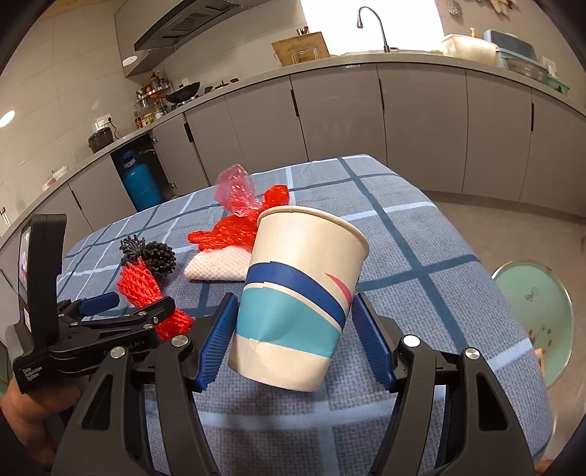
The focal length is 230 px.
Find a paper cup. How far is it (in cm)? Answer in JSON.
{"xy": [310, 255], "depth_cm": 10.3}
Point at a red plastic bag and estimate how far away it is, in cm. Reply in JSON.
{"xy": [234, 192], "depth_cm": 20.1}
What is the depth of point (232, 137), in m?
1.25
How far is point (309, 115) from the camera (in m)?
1.00
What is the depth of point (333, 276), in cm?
10.4
